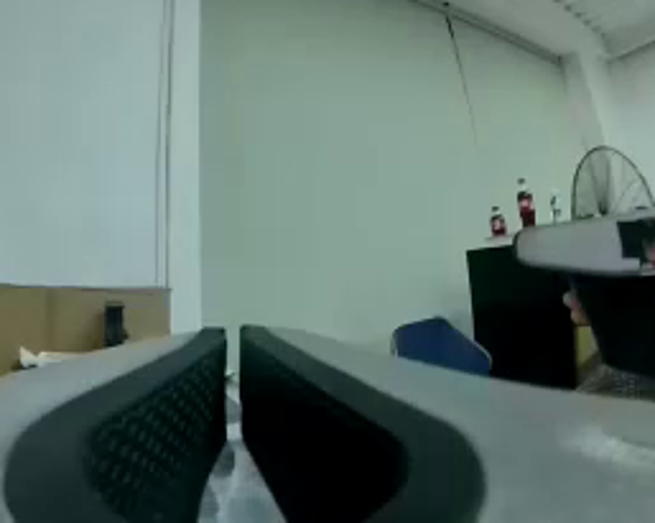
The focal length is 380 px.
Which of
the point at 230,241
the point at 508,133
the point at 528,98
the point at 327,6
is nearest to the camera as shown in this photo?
the point at 230,241

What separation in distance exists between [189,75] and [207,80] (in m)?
0.275

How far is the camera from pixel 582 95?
128.45 inches

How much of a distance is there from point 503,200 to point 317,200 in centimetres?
141.4

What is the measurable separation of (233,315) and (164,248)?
41.7cm

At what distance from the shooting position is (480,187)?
2261 mm

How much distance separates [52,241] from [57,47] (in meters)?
0.594

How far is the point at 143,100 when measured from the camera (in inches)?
39.33

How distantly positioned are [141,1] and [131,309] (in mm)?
1005

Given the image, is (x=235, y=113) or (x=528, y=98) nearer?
(x=235, y=113)

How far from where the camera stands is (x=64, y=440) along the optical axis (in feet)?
0.188

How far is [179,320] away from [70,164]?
20.97 inches

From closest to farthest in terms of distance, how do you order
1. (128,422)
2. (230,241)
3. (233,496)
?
(128,422) → (233,496) → (230,241)

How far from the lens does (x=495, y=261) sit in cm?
151.6

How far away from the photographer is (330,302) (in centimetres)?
160.7

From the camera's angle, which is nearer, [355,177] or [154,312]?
[154,312]

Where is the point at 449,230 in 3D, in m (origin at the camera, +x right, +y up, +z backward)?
(0.643, 0.143, -2.061)

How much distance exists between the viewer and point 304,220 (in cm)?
154.2

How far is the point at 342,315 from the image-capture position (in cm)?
164.3

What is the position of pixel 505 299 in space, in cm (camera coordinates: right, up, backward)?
(67.5, -16.4, -150.1)

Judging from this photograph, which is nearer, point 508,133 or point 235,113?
point 235,113

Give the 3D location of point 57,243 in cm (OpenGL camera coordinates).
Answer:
(-69.9, 1.0, -86.8)

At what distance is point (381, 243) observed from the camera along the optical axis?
1.774m
